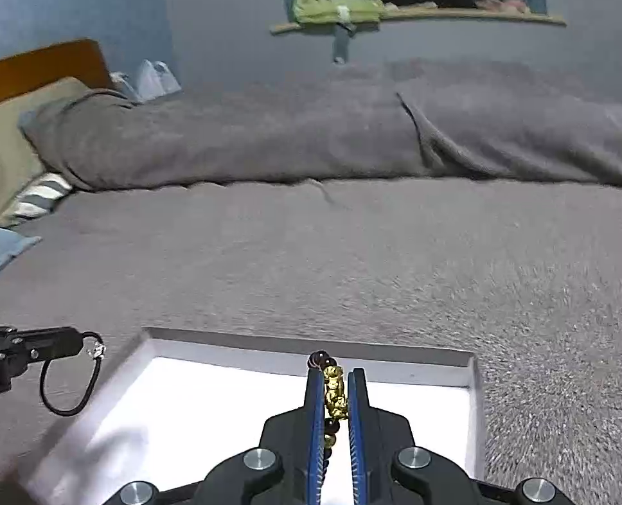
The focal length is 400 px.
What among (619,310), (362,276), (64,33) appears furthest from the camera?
(64,33)

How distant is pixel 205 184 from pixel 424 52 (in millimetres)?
1687

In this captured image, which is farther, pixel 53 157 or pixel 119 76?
pixel 119 76

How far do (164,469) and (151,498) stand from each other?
22.3 centimetres

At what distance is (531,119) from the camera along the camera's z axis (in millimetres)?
556

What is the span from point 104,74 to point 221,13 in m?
0.872

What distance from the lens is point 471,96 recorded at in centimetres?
65.0

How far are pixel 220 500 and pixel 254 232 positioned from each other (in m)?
0.502

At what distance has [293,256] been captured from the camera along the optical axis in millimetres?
478

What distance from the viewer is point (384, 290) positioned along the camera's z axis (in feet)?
1.253

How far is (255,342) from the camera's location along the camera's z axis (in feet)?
0.994

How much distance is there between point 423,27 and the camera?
6.013ft

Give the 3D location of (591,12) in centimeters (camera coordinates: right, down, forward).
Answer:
(148.3, -136.6, 144.9)

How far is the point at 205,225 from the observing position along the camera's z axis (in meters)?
0.608

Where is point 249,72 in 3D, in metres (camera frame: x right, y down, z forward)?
(-0.374, -1.078, 2.183)

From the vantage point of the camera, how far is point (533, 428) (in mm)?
212

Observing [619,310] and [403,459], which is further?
[619,310]

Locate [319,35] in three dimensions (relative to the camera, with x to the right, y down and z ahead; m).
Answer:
(0.033, -1.219, 1.983)

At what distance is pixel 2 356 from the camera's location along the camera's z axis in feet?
0.507

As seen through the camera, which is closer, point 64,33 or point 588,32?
point 64,33

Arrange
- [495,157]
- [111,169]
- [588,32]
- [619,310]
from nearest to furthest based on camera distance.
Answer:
[619,310]
[495,157]
[111,169]
[588,32]

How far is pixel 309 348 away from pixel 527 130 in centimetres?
51.8

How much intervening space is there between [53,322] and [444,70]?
3.646ft
